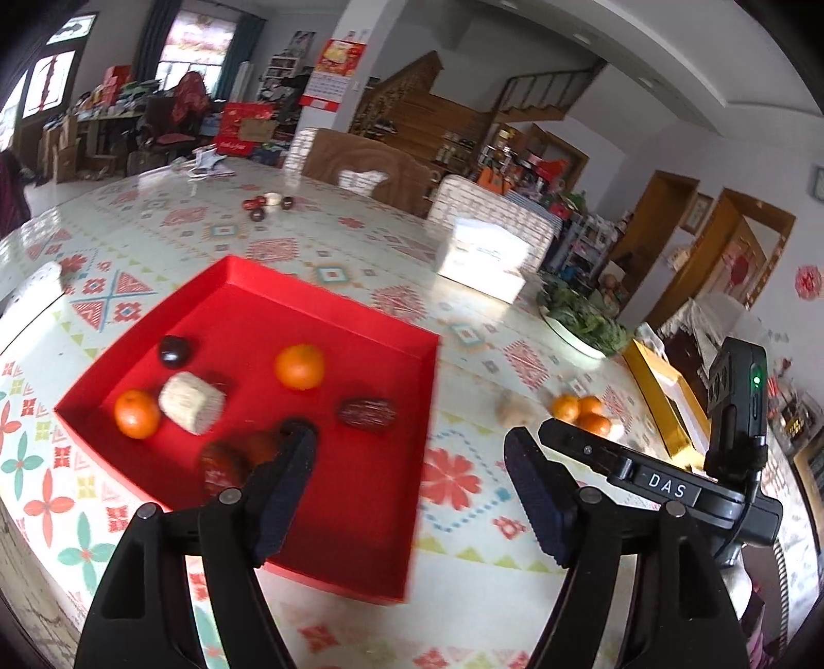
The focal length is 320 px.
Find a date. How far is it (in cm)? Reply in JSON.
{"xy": [366, 412], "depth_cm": 21.8}
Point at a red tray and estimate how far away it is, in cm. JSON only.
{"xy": [328, 515], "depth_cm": 16.9}
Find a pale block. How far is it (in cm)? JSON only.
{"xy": [190, 401], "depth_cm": 15.6}
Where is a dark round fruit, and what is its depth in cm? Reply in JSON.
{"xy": [174, 352], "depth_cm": 18.5}
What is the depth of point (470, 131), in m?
3.393
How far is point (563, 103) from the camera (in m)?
3.319
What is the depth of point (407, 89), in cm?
327.8
